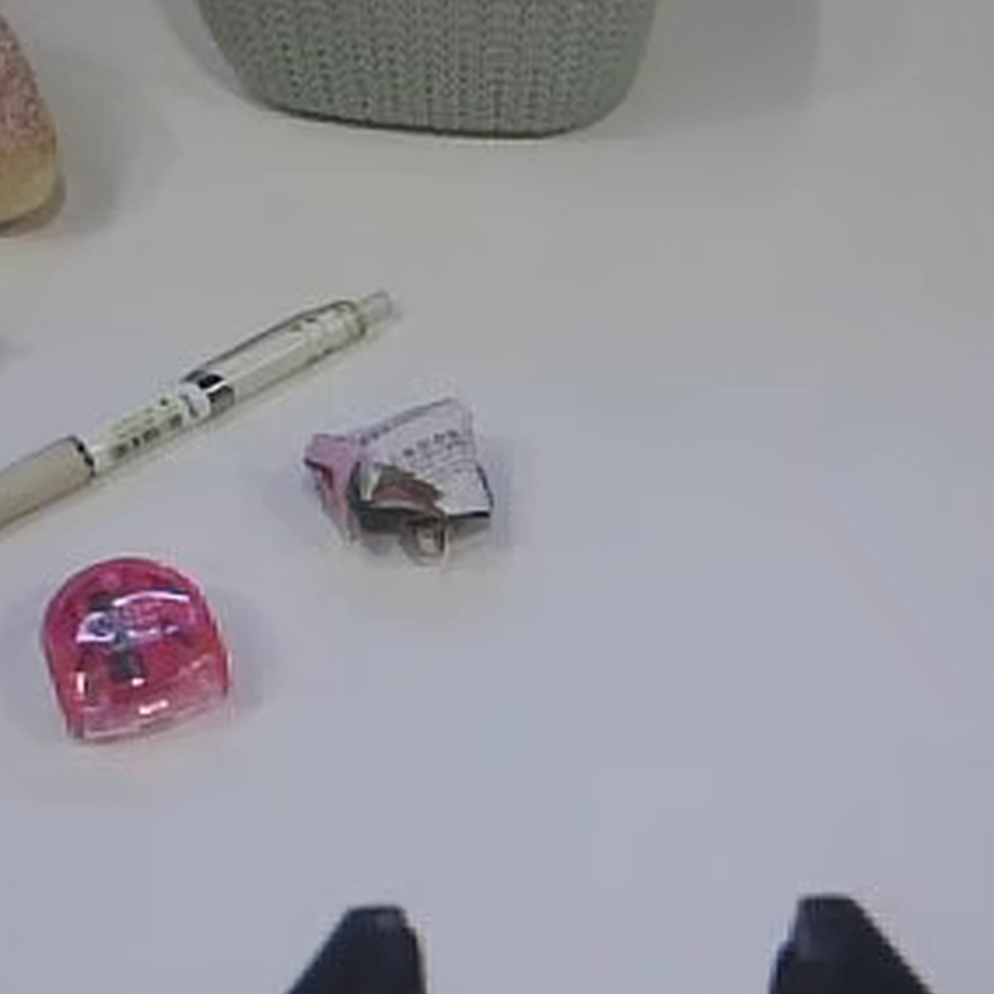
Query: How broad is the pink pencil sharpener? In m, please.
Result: 0.036 meters
